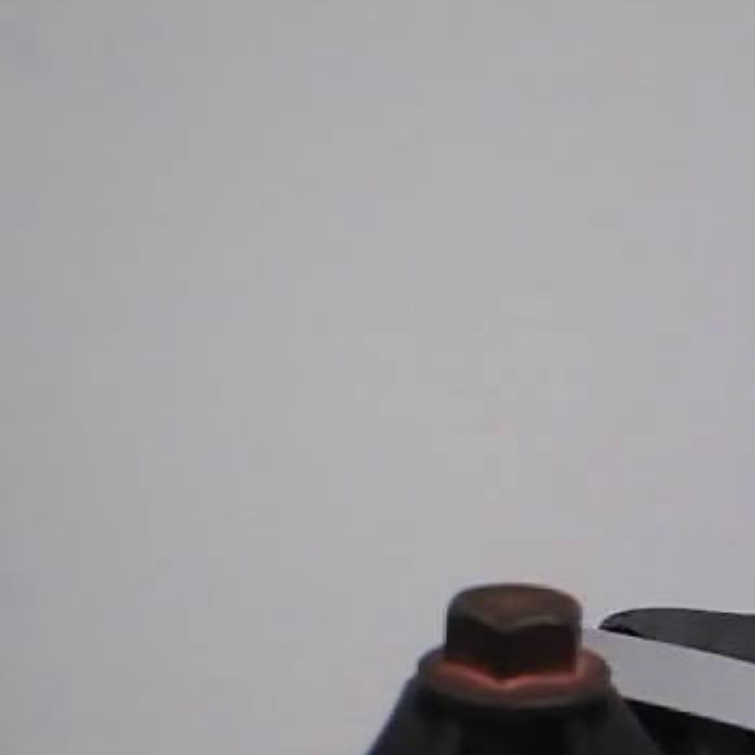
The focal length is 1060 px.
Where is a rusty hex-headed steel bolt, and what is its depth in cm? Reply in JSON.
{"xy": [512, 630], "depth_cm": 10.5}
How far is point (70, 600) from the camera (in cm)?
72.4
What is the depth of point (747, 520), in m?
0.624
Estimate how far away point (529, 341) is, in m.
0.644
